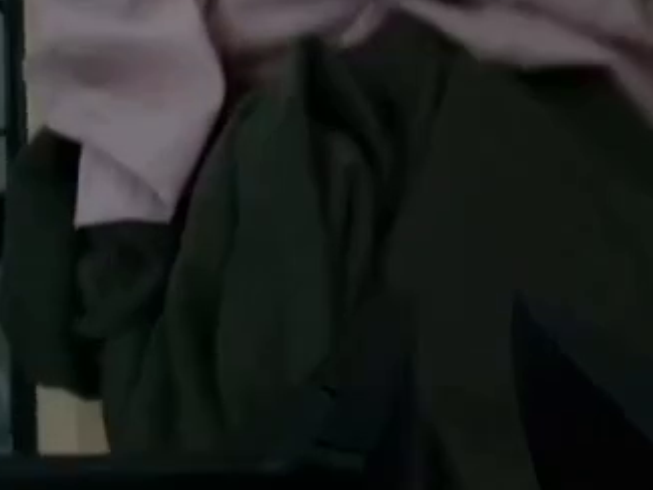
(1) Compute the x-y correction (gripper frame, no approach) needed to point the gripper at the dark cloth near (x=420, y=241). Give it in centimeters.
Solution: You'd move 0.4 centimeters left and 5.2 centimeters down.
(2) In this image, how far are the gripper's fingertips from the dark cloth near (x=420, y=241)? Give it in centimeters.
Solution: Distance is 15.5 centimeters.
